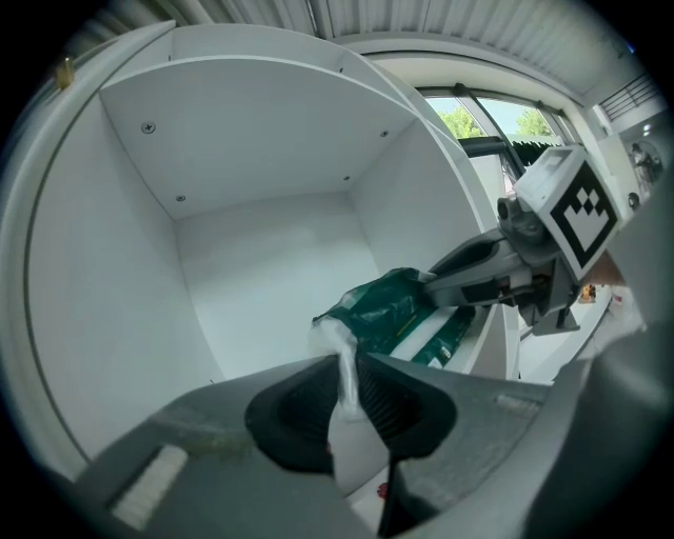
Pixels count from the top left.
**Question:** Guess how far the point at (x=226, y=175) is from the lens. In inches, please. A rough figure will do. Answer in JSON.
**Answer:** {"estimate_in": 7}

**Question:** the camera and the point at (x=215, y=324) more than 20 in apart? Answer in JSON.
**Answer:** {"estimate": false}

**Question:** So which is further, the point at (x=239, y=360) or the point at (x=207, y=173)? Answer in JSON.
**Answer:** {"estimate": "point at (x=239, y=360)"}

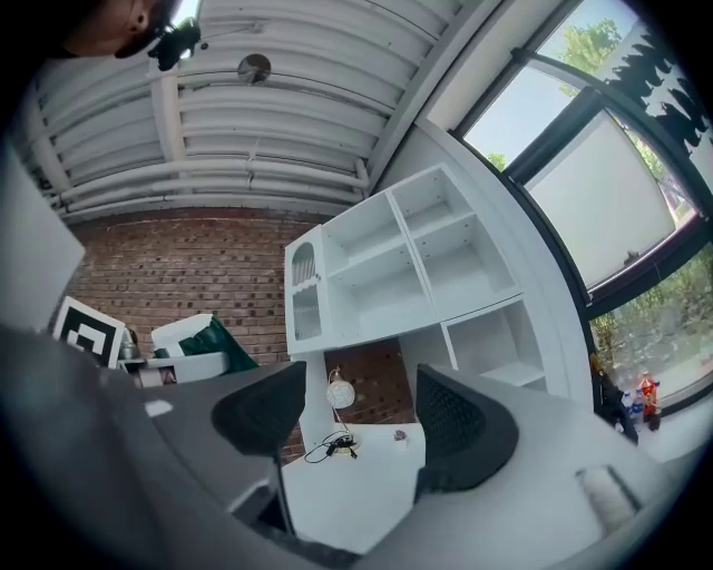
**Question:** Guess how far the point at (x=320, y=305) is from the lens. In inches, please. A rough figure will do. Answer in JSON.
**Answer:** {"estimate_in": 28}

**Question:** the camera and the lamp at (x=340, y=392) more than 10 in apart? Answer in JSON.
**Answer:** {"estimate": true}

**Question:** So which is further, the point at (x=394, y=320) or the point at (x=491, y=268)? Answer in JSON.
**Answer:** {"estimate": "point at (x=394, y=320)"}

